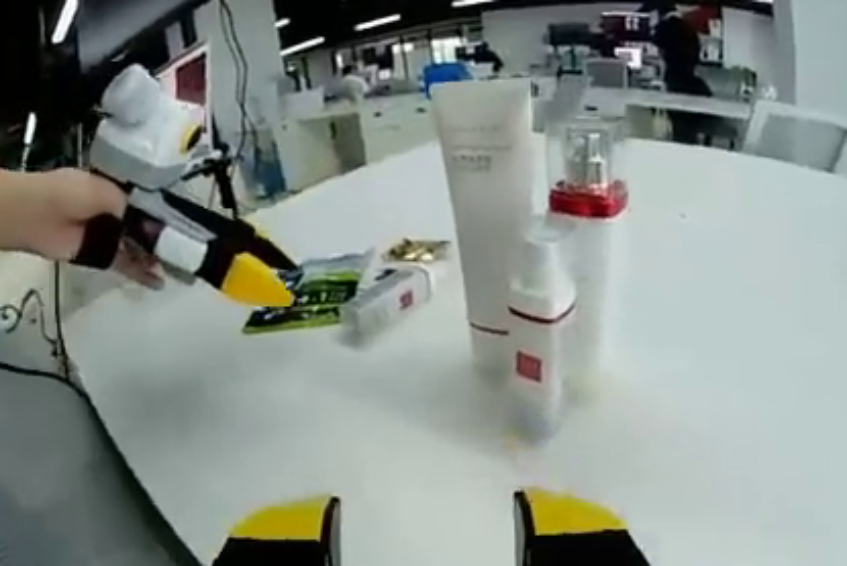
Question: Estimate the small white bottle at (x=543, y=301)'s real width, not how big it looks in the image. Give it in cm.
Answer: 3

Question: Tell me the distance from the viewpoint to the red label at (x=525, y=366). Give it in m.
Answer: 0.22

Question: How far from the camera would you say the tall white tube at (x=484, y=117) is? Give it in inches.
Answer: 9

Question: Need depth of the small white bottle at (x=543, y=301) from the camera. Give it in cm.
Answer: 19

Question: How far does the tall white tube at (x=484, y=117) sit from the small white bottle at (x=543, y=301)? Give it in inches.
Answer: 4

